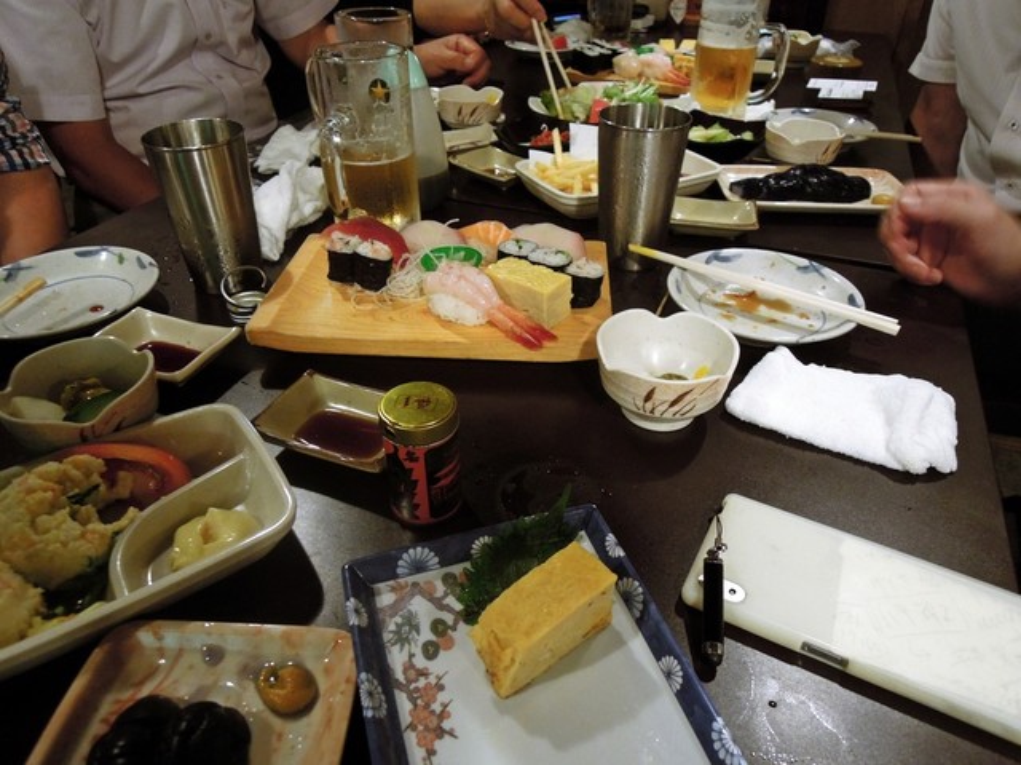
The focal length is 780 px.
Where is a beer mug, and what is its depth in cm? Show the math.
Position in the image: (366, 130)
Edge pixels: (351, 42), (383, 221)
Size in pixels = sqrt((383 - 351)^2 + (221 - 42)^2) = 182 px
True size: about 15.3 cm
Distance from the camera = focal length * true size / size in pixels = 780 * 15.3 / 182 = 65.6 cm
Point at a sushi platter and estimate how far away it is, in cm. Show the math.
Position in the image: (399, 321)
Edge pixels: (256, 312), (594, 334)
Size in pixels = sqrt((594 - 256)^2 + (334 - 312)^2) = 339 px
True size: about 24.8 cm
Distance from the camera = focal length * true size / size in pixels = 780 * 24.8 / 339 = 57.1 cm
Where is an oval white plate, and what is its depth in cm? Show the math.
Position in the image: (764, 313)
Edge pixels: (667, 281), (863, 307)
Size in pixels = sqrt((863 - 667)^2 + (307 - 281)^2) = 198 px
True size: about 15.4 cm
Distance from the camera = focal length * true size / size in pixels = 780 * 15.4 / 198 = 60.7 cm
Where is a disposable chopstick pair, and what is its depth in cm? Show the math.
Position in the image: (776, 289)
Edge pixels: (629, 245), (897, 328)
Size in pixels = sqrt((897 - 629)^2 + (328 - 245)^2) = 281 px
True size: about 19.7 cm
Distance from the camera = focal length * true size / size in pixels = 780 * 19.7 / 281 = 54.7 cm
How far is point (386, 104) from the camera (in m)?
0.650
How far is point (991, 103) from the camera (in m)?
0.836
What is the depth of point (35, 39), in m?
0.814
